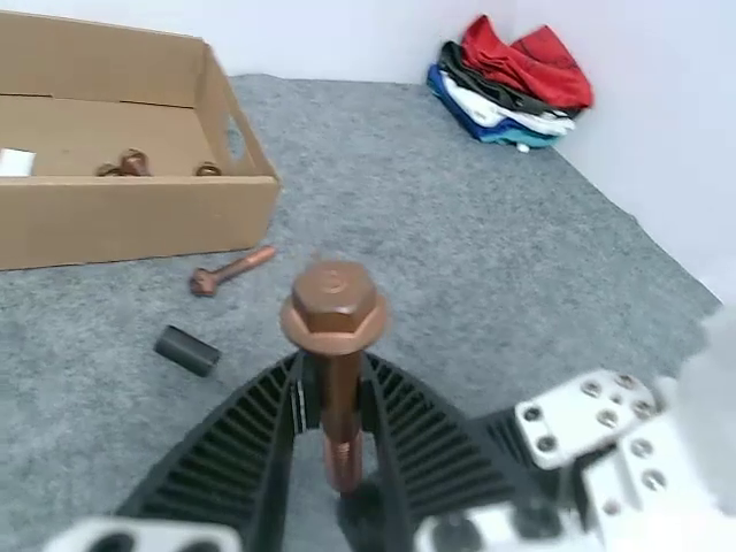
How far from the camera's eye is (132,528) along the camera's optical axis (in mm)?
71

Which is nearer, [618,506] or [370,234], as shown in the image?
[618,506]

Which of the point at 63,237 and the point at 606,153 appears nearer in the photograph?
the point at 63,237

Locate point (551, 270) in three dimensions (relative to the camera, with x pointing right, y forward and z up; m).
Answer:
(0.181, 0.489, -0.001)

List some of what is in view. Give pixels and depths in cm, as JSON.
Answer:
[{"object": "copper bolt", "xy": [335, 346], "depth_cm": 9.7}]

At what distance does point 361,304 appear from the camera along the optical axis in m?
0.098

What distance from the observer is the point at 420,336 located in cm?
36.5

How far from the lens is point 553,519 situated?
73mm

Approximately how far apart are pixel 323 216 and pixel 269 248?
6.0 centimetres

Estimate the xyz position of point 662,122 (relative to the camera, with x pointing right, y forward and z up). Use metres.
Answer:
(0.342, 0.586, 0.165)

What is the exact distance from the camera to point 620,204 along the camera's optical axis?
25.04 inches

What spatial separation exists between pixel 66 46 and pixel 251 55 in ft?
0.673

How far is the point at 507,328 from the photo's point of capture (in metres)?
0.418

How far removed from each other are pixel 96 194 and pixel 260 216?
0.314 ft

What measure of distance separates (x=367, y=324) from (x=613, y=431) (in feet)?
0.271

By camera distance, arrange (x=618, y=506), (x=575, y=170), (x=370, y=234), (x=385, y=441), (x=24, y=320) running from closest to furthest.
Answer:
(x=385, y=441)
(x=618, y=506)
(x=24, y=320)
(x=370, y=234)
(x=575, y=170)

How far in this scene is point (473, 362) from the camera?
379 mm

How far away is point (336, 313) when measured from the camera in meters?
0.095
